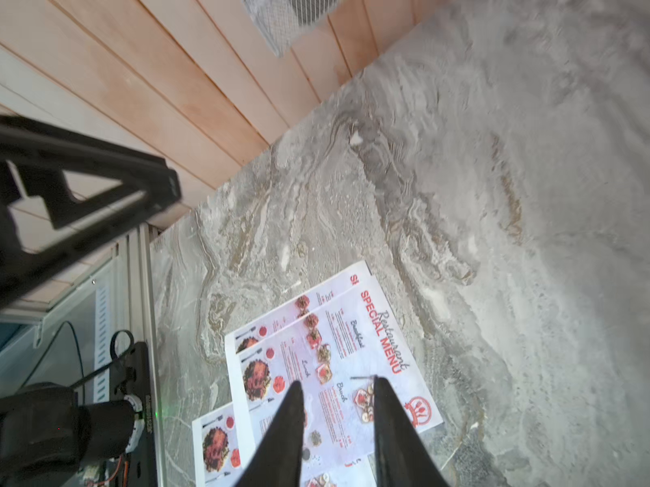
Q1. I need to know whether the Dim Sum Inn menu near 345,342 is less than 40 centimeters from the hand's fingertips. Reply YES or NO.
A1. YES

